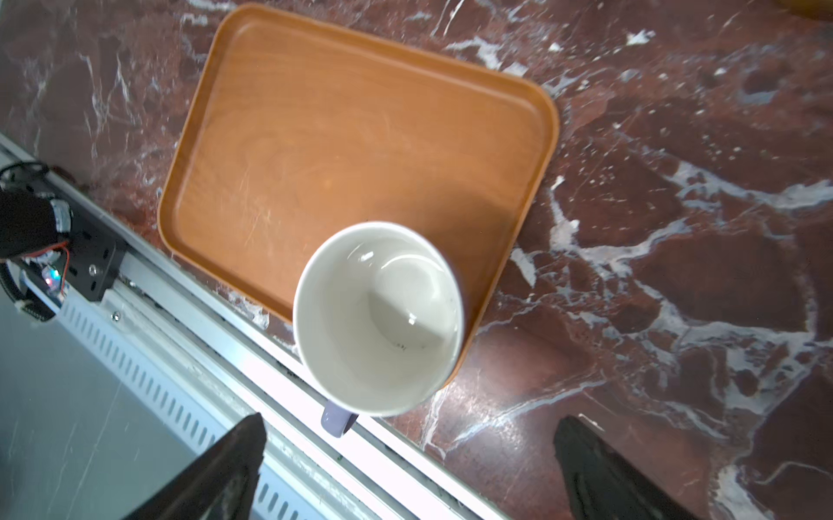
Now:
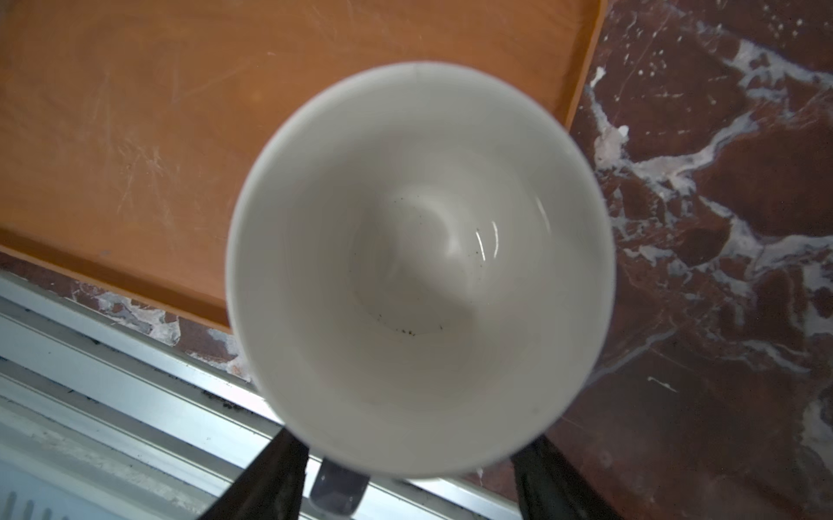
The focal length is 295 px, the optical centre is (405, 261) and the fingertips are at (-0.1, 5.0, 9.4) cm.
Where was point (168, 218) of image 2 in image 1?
[271, 252]
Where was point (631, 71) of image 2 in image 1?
[584, 180]
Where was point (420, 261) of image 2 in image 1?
[413, 301]
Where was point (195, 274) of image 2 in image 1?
[281, 288]
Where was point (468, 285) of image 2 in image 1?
[443, 322]
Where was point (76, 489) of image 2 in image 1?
[204, 404]
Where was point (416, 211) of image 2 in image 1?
[413, 267]
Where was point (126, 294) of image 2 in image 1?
[243, 294]
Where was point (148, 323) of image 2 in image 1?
[252, 313]
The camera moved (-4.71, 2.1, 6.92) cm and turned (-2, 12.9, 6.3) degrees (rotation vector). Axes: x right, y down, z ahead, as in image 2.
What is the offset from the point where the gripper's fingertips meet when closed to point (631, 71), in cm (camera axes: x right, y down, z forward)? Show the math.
Same point in image 1: (584, 180)
Lens distortion: small
With the camera's turn undone = (584, 180) rotated by (2, -12.9, -6.3) degrees = (495, 163)
Parallax in x = 495 - 631 = -136 px
Pixels from centre = 495 - 405 = 90 px
Depth = (focal length · move right - pixels from centre · move ahead) / parallax = (295 · (-4.71) - 90 · 6.92) / (-136) = (-1389.45 - 622.8) / (-136) = -2012.25 / (-136) = 14.8 cm
Right of the camera ≈ 11.4 cm
Down from the camera ≈ -9.0 cm
Offset = (right, down, depth) - fingertips = (11.4, -9.0, 14.8) - (-0.1, 5.0, 9.4) = (11.5, -14.0, 5.4) cm
Between the fingers? no
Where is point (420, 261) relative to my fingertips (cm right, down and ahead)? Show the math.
Same point in image 1: (413, 301)
Lens distortion: small
With the camera's turn undone = (413, 301) rotated by (2, -12.9, -6.3) degrees = (350, 294)
Parallax in x = 350 - 420 = -70 px
Pixels from centre = 350 - 405 = -55 px
Depth = (focal length · move right - pixels from centre · move ahead) / parallax = (295 · (-4.71) - (-55) · 6.92) / (-70) = (-1389.45 - (-380.6)) / (-70) = -1008.85 / (-70) = 14.4 cm
Right of the camera = (x - centre x) · depth / focal length = (420 - 405) · 14.4 / 295 = 0.7 cm
Down from the camera = (y - centre y) · depth / focal length = (261 - 261) · 14.4 / 295 = 0.0 cm
Offset = (right, down, depth) - fingertips = (0.7, 0.0, 14.4) - (-0.1, 5.0, 9.4) = (0.8, -5.0, 5.0) cm
Between the fingers? no
